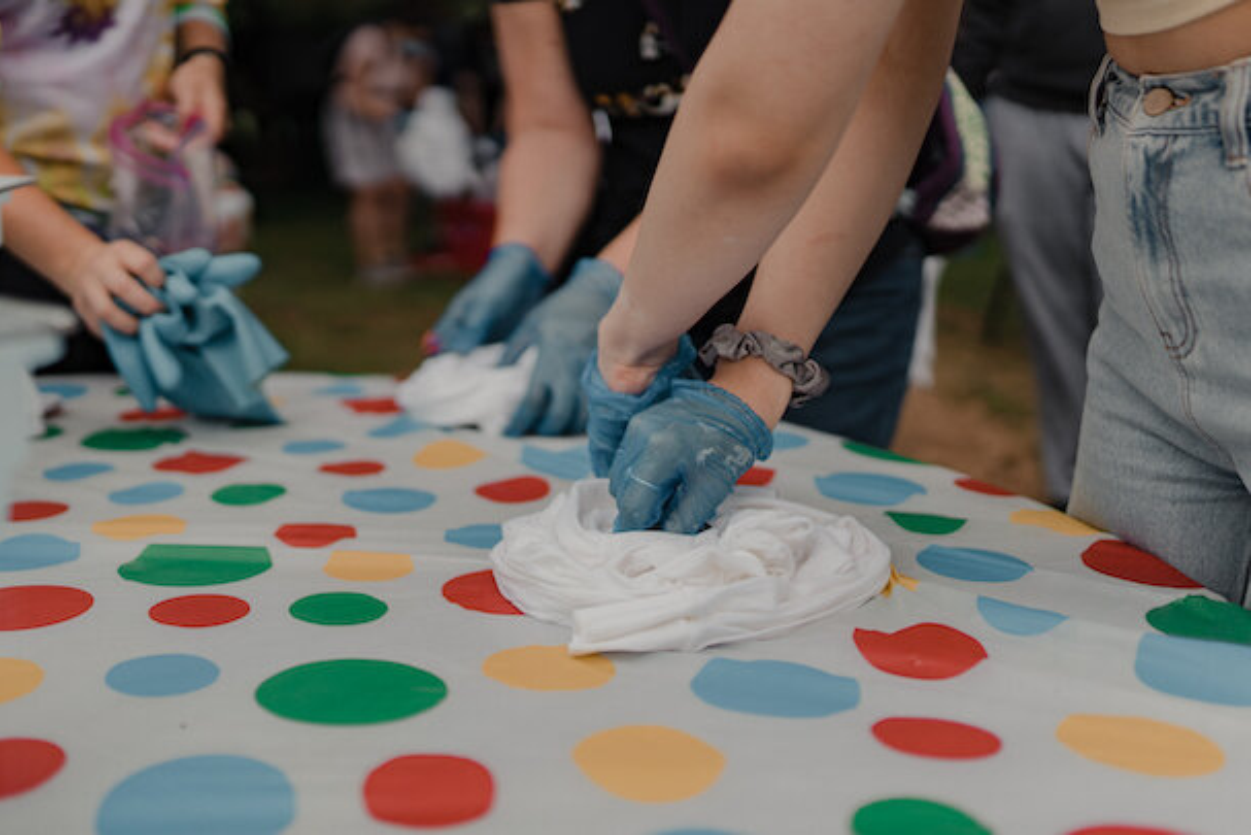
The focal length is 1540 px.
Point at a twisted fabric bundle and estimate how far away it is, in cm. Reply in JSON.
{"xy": [685, 570], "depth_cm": 92.8}
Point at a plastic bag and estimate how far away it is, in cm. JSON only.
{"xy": [161, 180], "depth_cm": 143.3}
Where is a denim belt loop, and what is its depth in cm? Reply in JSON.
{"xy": [1235, 116], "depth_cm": 87.9}
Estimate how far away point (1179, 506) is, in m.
1.03
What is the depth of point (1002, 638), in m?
0.92
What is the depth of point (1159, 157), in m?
0.92
